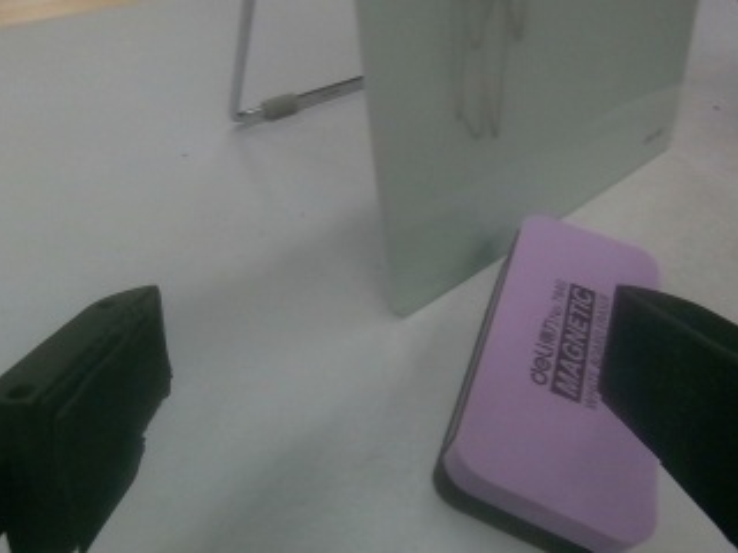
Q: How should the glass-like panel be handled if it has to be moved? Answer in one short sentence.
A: Hold it firmly by its edges and avoid knocking its corners.
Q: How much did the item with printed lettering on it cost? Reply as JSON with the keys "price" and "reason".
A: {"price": null, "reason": "The photo doesn't show what it cost, so I can't tell."}
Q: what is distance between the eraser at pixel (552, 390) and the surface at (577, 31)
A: around 5.5 inches
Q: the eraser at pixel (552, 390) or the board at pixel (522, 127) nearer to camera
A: the eraser
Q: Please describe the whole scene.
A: A purple magnetic whiteboard eraser lies on a pale surface, beside an upright, pale greenish panel. Part of a thin metal frame shows behind the panel, and two dark gripper fingers come in from the left and right edges.
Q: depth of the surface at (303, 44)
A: around 13.0 inches
